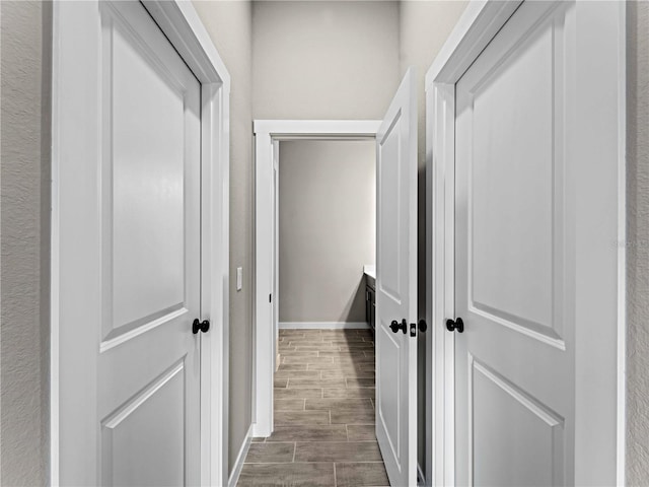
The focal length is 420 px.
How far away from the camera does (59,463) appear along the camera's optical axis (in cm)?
74

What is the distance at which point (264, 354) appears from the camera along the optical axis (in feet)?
8.61

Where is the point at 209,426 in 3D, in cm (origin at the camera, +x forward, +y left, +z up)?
(176, 48, -76)

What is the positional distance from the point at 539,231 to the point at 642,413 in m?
0.53

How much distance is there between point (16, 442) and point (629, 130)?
1.14 meters

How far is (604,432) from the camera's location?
787mm

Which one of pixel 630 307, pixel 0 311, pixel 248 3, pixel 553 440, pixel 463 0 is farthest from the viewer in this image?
pixel 248 3

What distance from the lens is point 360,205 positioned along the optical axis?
5.95 metres

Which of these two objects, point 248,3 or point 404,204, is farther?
point 248,3

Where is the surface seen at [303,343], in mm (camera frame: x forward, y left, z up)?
(5086, 250, -1203)

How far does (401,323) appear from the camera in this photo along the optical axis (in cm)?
184

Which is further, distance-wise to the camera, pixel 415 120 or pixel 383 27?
pixel 383 27

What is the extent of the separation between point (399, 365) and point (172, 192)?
1.21 meters

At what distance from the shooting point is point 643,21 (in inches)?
28.2

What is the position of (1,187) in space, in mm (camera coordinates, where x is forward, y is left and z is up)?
(623, 476, 83)

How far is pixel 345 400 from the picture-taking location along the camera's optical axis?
3232mm

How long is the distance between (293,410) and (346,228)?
10.7 feet

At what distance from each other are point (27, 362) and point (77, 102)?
462 mm

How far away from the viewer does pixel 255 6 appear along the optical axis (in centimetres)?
261

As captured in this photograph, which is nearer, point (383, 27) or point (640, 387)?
point (640, 387)

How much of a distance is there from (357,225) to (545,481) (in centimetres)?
490

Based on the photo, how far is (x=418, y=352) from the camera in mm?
2035

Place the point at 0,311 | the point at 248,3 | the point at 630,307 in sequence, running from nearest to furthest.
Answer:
the point at 0,311 → the point at 630,307 → the point at 248,3
